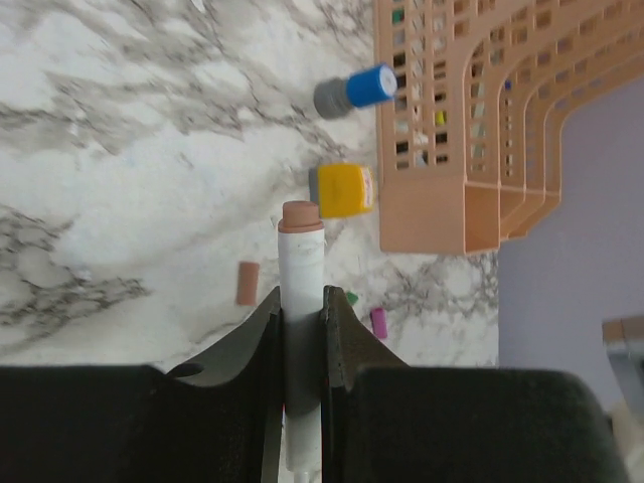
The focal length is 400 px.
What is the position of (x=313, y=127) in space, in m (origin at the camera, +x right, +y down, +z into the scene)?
(-0.010, -0.099, 0.328)

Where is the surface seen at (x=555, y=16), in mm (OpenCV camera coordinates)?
(206, -206, 349)

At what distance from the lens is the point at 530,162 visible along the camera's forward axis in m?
0.507

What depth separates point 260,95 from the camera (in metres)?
0.288

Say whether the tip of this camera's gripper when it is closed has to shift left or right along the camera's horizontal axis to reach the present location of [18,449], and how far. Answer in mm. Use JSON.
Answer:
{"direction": "left", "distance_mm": 17}

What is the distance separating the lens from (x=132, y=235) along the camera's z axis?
224 millimetres

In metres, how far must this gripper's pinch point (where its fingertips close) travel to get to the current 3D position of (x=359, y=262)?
0.229

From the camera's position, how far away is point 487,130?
0.397 m

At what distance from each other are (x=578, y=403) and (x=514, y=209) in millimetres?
476

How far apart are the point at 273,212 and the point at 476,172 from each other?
9.01 inches

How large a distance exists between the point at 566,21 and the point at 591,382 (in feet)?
1.636

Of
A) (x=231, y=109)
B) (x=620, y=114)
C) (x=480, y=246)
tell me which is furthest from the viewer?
(x=620, y=114)

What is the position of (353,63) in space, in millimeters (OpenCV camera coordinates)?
(26, -169, 364)

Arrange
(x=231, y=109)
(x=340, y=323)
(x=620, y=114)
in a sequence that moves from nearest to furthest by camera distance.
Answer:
1. (x=340, y=323)
2. (x=231, y=109)
3. (x=620, y=114)

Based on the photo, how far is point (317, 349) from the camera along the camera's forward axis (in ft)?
0.376

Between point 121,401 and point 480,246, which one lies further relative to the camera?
point 480,246

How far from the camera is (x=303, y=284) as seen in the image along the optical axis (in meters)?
0.110

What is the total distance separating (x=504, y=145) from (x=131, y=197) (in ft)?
1.335

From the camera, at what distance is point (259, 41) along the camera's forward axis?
286mm

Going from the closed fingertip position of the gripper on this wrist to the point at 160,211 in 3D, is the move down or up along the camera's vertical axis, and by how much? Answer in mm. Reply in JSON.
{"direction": "up", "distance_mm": 39}

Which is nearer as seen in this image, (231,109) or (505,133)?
(231,109)

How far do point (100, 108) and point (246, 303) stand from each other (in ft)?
0.485

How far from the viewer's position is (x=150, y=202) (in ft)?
0.760

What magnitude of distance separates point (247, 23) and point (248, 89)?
0.152 feet

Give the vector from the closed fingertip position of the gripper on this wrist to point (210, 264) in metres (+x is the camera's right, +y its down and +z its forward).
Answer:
(-0.069, -0.007, 0.112)

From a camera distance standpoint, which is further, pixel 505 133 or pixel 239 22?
pixel 505 133

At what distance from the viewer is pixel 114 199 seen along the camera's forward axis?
0.712 feet
